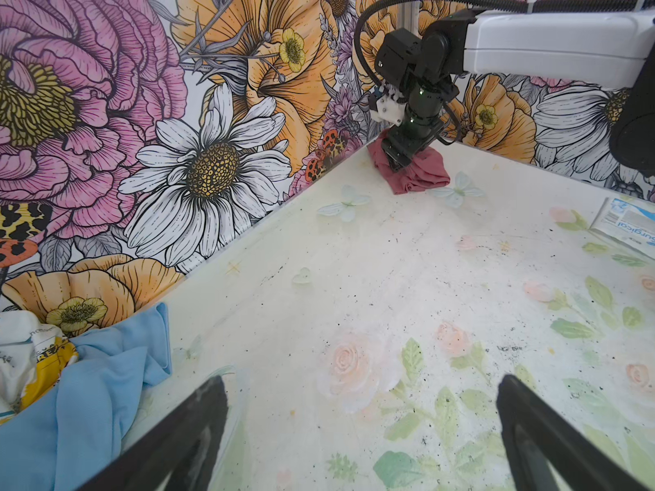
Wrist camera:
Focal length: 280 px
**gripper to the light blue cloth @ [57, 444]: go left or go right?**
Left

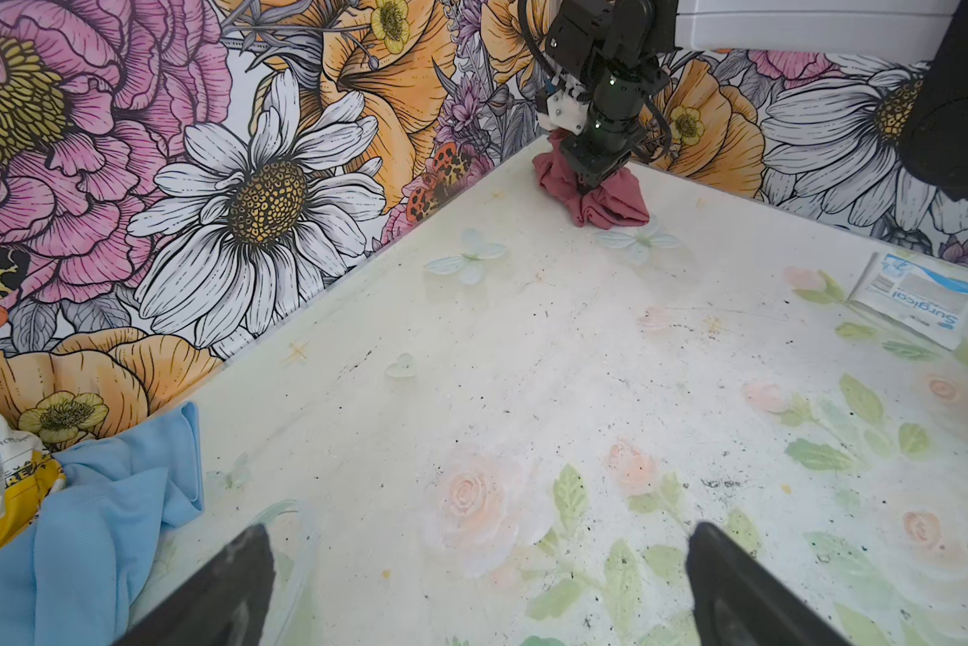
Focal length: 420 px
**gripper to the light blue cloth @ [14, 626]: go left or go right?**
Left

